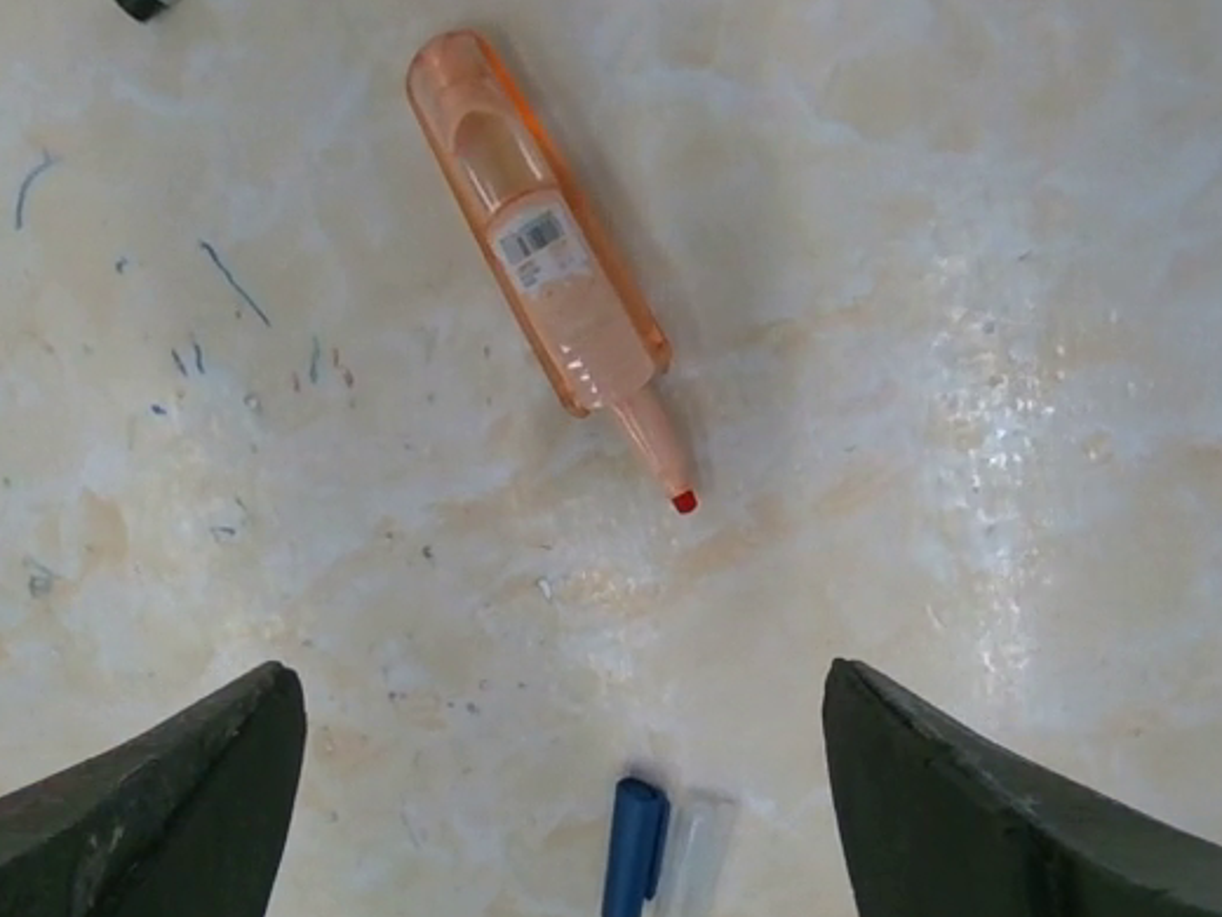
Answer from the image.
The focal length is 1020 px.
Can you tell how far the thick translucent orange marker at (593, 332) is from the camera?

In camera coordinates, the thick translucent orange marker at (593, 332) has a depth of 9 inches.

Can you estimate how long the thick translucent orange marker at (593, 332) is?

The actual length of the thick translucent orange marker at (593, 332) is close to 4 inches.

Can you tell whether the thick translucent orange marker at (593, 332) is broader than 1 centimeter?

Yes

